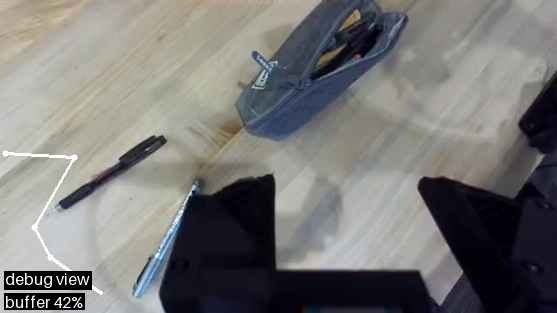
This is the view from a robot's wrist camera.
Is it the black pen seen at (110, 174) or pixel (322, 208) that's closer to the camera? the black pen seen at (110, 174)
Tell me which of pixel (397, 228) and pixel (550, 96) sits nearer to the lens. pixel (397, 228)
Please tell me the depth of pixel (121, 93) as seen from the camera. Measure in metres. 0.367 meters
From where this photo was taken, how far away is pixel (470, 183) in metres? 0.462 meters
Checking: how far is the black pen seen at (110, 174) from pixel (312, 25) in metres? 0.274 meters
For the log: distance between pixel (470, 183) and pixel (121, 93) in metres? 0.484 meters
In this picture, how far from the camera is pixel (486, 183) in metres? 0.468 meters
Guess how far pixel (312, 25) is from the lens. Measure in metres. 0.342 meters
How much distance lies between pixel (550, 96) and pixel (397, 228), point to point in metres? 0.338 meters
